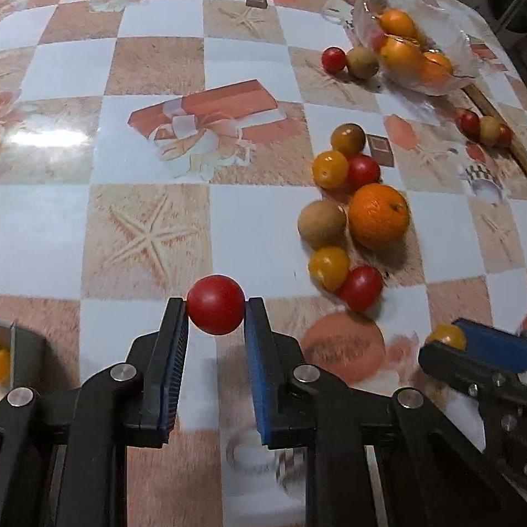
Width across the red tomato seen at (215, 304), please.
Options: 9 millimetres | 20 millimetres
20 millimetres
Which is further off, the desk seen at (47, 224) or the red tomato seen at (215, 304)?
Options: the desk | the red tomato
the desk
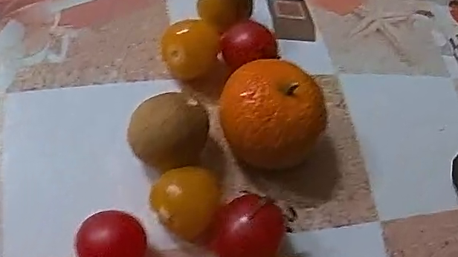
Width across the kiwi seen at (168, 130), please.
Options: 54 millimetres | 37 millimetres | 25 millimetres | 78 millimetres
25 millimetres
